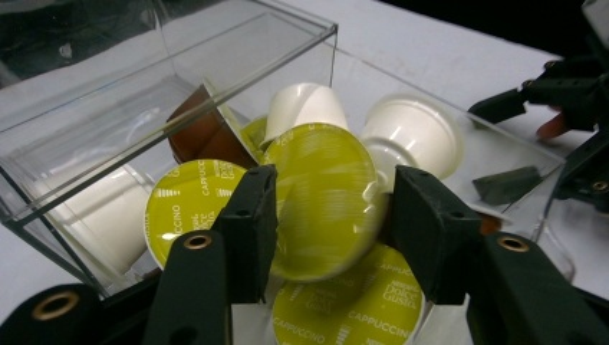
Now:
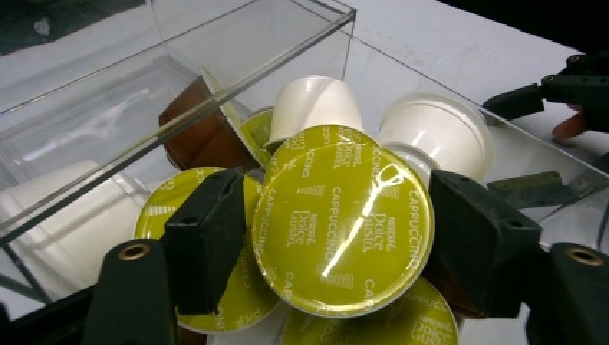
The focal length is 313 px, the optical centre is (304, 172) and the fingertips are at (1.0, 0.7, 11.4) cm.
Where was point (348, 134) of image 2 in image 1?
[331, 130]
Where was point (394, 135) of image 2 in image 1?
[374, 131]
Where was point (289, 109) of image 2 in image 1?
[281, 112]
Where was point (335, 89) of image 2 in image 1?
[321, 93]
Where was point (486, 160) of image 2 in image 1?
[457, 153]
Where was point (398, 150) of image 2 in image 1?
[378, 143]
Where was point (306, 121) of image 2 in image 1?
[295, 121]
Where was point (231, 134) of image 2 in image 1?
[229, 133]
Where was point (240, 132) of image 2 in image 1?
[238, 133]
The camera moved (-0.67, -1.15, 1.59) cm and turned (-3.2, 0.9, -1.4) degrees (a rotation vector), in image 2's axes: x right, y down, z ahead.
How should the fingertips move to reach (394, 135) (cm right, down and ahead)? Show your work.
Same point in image 1: (374, 131)
Lens distortion: small
Without the rotation = (374, 131) rotated by (3.2, -0.9, 1.4) degrees = (371, 115)
Parallax in x = 371 - 394 = -23 px
Pixels from centre = 371 - 304 = 67 px
Depth = (focal length * move right - pixels from centre * move ahead) / parallax = (313 * (-0.67) - 67 * 1.59) / (-23) = (-209.71 - 106.53) / (-23) = -316.24 / (-23) = 13.7 cm
Right of the camera = (x - centre x) * depth / focal length = (394 - 304) * 13.7 / 313 = 3.9 cm
Down from the camera = (y - centre y) * depth / focal length = (135 - 172) * 13.7 / 313 = -1.6 cm
Offset = (right, down, depth) - fingertips = (3.9, -1.6, 13.7) - (1.0, 0.7, 11.4) = (2.9, -2.3, 2.3) cm
Is that point where the fingertips would close? no
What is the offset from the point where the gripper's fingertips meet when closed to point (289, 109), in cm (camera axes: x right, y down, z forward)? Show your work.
Same point in image 1: (281, 112)
Lens distortion: small
Without the rotation = (281, 112) rotated by (3.2, -0.9, 1.4) degrees = (277, 93)
Parallax in y = 93 - 109 = -16 px
Pixels from centre = 93 - 172 = -79 px
Depth = (focal length * move down - pixels from centre * move ahead) / parallax = (313 * (-1.15) - (-79) * 1.59) / (-16) = (-359.95 - (-125.61)) / (-16) = -234.34 / (-16) = 14.6 cm
Right of the camera = (x - centre x) * depth / focal length = (289 - 304) * 14.6 / 313 = -0.7 cm
Down from the camera = (y - centre y) * depth / focal length = (109 - 172) * 14.6 / 313 = -2.9 cm
Offset = (right, down, depth) - fingertips = (-0.7, -2.9, 14.6) - (1.0, 0.7, 11.4) = (-1.7, -3.6, 3.2) cm
Is that point where the fingertips would close? no
